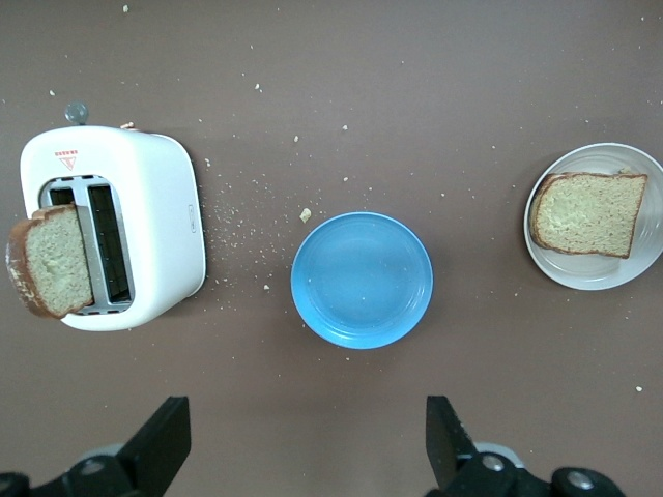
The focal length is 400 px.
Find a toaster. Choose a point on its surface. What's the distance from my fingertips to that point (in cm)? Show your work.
Where the fingertips would meet: at (309, 404), depth: about 16.4 cm
Toaster: at (127, 180), depth: about 41.2 cm
Ahead = object depth - fingertip depth = 41.2 - 16.4 = 24.8 cm
Right of the fingertips: about -20.4 cm
Down from the fingertips: about -13.7 cm
Distance = sqrt(ahead^2 + right^2 + down^2) = sqrt(24.8^2 + (-20.4)^2 + (-13.7)^2) = 34.9 cm
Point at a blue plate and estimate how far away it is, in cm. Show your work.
Location: (363, 271)
Edges: (291, 280), (432, 280)
Apparent span = 432 - 291 = 141 px
Actual span: about 19.8 cm
Depth = focal length * actual span / apparent span = 400 * 19.8 / 141 = 56.2 cm
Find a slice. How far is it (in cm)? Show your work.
Location: (583, 211)
Edges: (531, 208), (636, 216)
Apparent span = sqrt((636 - 531)^2 + (216 - 208)^2) = 105 px
Actual span: about 13.9 cm
Depth = focal length * actual span / apparent span = 400 * 13.9 / 105 = 53.0 cm
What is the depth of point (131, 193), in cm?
41.5
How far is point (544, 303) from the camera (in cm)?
58.1
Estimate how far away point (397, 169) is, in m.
0.555
